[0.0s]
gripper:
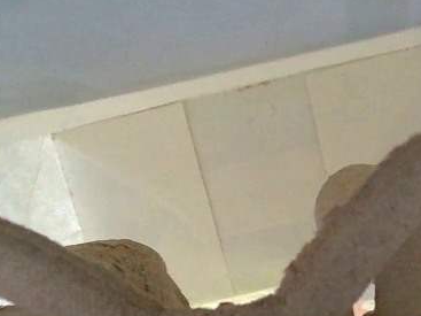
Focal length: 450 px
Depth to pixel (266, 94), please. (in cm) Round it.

25 centimetres

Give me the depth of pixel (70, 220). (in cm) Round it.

25 centimetres

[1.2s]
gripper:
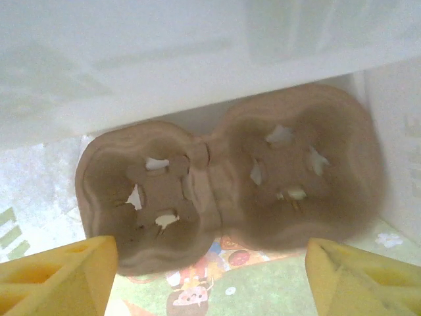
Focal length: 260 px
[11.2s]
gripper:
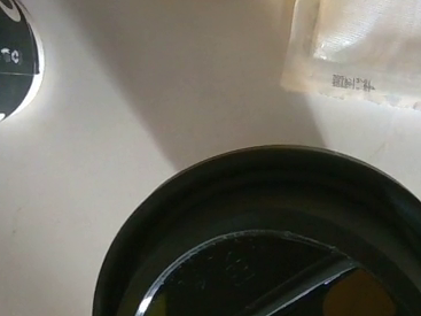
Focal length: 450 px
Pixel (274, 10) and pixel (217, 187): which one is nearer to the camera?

pixel (217, 187)

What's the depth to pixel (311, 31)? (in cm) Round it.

19 centimetres

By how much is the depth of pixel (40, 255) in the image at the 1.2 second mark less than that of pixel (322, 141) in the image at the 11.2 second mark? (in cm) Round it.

12 centimetres

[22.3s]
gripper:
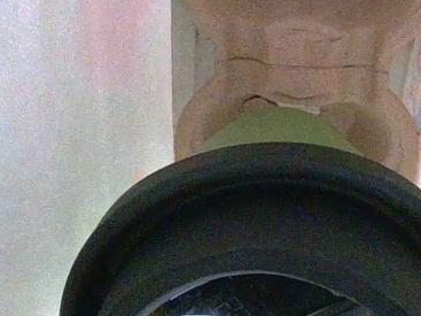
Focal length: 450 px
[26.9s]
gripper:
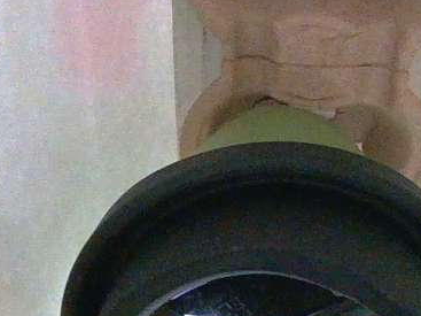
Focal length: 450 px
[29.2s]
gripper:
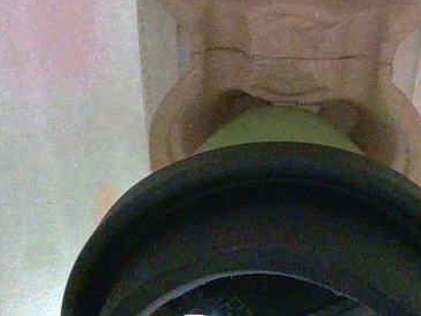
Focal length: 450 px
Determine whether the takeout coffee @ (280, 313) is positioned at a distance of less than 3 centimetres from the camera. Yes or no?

no

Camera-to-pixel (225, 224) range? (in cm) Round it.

7 centimetres

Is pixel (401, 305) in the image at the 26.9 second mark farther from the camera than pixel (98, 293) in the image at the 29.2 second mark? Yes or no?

no

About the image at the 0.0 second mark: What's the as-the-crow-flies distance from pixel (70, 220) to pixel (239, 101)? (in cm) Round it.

11 centimetres

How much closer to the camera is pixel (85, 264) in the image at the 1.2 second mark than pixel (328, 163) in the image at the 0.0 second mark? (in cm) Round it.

17 centimetres

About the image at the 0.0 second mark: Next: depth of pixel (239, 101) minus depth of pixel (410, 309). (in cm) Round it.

15 centimetres

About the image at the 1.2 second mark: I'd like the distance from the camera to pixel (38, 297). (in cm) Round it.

6 centimetres

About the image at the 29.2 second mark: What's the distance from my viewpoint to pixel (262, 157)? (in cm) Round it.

8 centimetres

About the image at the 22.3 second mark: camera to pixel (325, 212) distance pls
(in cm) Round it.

8 centimetres

